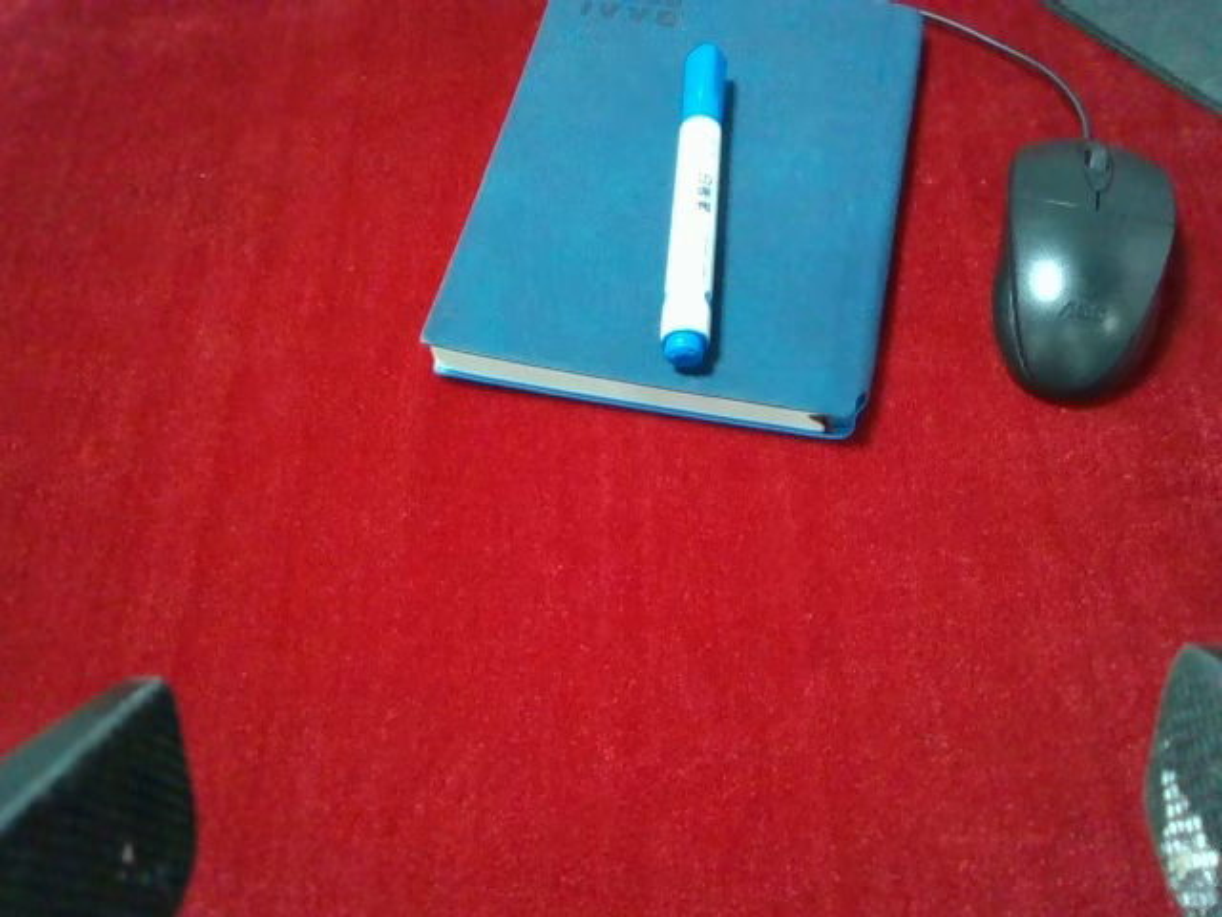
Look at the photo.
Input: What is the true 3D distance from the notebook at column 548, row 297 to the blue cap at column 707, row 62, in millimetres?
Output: Close to 116 millimetres.
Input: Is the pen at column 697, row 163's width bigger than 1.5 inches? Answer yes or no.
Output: no
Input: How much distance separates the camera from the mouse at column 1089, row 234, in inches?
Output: About 15.6 inches from the camera.
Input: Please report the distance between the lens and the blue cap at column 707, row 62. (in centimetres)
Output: About 44.8 centimetres from the camera.
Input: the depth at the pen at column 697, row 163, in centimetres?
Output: Somewhere near 42.5 centimetres.
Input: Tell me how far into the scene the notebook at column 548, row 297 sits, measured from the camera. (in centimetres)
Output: About 41.5 centimetres.
